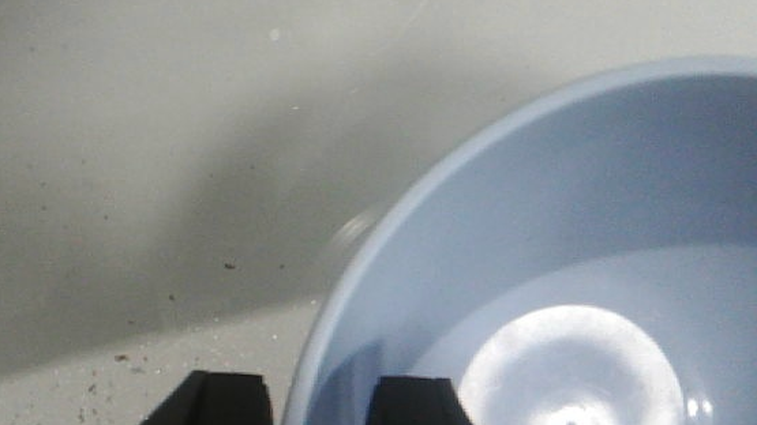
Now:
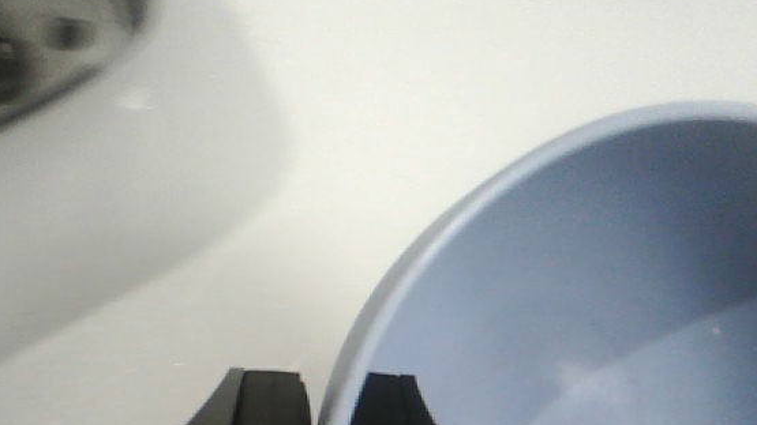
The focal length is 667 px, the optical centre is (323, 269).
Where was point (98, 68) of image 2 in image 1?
out of view
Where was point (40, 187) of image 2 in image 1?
[346, 26]
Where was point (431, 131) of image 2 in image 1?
out of view
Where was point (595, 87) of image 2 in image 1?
out of view
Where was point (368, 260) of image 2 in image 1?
out of view
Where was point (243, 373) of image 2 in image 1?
on the gripper
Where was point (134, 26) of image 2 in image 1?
out of view
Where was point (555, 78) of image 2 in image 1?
out of view
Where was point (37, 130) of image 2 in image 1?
out of view
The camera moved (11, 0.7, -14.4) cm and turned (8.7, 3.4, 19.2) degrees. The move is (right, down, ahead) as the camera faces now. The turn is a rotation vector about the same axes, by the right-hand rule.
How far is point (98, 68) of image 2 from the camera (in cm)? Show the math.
Match in image 1: out of view, so can't triangulate
Depth by eye ~ 31.7 cm
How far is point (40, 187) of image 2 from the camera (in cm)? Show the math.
Match in image 1: (346, 26)
Lens distortion: small
Without the rotation = (346, 26) rotated by (-8.7, -3.4, -19.2) degrees = (245, 145)
Disparity in x = 245 - 40 = 205 px
Pixels from centre = 245 - 323 = -78 px
Depth = (focal length * move right - pixels from centre * move ahead) / disparity = (667 * 11 - (-78) * (-14.4)) / 205 = (7337 - 1123.2) / 205 = 6213.8 / 205 = 30.3 cm
